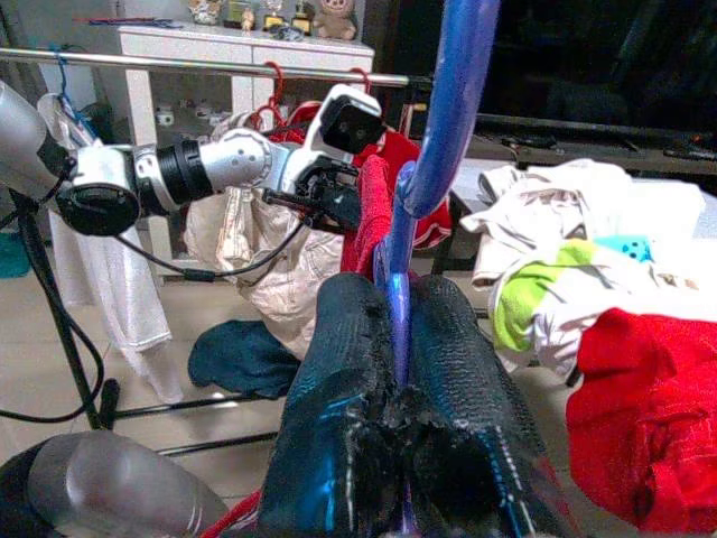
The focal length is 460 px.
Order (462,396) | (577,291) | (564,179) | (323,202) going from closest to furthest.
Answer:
(462,396), (323,202), (577,291), (564,179)

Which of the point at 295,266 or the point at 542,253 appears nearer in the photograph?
the point at 542,253

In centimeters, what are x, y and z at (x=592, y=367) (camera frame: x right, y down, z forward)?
(26.2, 11.7, 50.3)

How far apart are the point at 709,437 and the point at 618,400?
86 millimetres

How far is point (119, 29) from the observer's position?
1193mm

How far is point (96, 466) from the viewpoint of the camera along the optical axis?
1.367ft

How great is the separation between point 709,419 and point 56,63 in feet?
3.118

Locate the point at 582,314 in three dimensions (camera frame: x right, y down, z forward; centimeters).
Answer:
(27.3, 6.2, 54.8)

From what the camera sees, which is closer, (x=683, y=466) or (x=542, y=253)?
(x=683, y=466)

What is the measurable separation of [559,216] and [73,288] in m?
0.954

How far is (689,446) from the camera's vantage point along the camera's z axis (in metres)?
0.396

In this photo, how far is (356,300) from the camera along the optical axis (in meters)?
0.076

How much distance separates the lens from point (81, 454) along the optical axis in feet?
1.367

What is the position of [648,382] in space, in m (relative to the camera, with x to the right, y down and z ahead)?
(0.303, 0.125, 0.469)

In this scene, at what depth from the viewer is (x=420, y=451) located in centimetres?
6.0

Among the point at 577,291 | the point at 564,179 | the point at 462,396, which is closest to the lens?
the point at 462,396

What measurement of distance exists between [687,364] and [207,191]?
51.1 centimetres

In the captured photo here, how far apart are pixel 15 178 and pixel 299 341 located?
715mm

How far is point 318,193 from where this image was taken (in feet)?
1.261

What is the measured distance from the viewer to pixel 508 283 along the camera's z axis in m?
0.662

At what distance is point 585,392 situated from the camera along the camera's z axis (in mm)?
509

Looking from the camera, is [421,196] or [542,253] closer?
[421,196]

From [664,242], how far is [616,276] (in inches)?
5.39
